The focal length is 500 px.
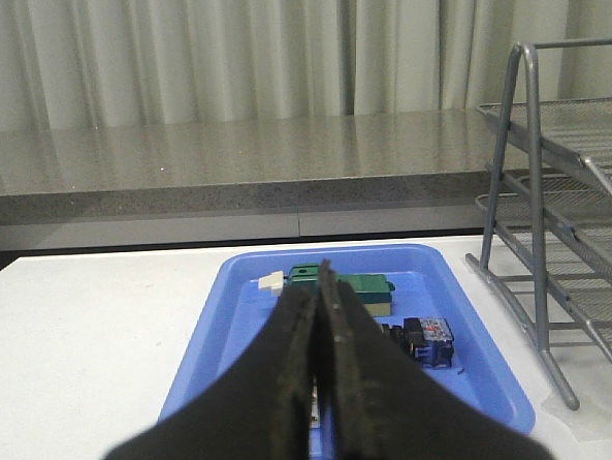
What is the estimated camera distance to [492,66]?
1.26 metres

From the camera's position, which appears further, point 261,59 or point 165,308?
point 261,59

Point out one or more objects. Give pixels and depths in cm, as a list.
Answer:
- blue tray (220, 328): 51.0 cm

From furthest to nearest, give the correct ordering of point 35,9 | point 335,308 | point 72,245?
point 35,9 > point 72,245 > point 335,308

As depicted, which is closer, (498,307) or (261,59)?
(498,307)

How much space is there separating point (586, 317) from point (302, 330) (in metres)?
0.35

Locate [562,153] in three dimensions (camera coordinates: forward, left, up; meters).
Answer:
(0.382, -0.196, 0.058)

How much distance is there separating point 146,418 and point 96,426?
38mm

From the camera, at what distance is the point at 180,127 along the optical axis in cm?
124.7

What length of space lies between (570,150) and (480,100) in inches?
38.69

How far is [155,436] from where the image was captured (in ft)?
0.21

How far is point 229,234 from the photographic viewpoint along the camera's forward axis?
74.9 cm

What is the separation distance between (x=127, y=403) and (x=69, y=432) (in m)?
0.05

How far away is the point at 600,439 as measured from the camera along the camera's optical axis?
365 millimetres

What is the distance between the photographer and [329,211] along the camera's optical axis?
2.389 ft

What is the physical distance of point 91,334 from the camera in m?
0.55

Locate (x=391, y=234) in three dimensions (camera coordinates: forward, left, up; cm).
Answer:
(74.2, -12.6, -0.6)

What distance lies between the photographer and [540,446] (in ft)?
0.20
